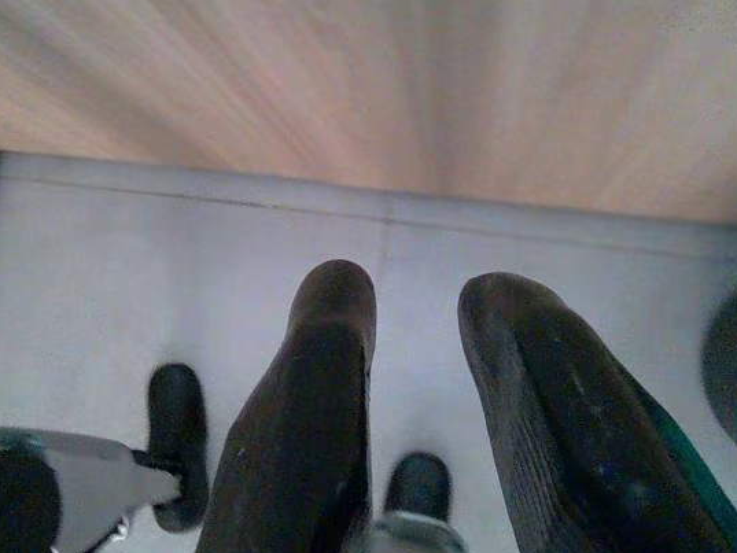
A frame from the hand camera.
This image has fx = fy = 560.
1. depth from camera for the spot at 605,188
50.8 cm
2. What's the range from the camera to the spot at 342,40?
31.1 cm
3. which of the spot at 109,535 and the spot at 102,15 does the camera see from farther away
the spot at 109,535
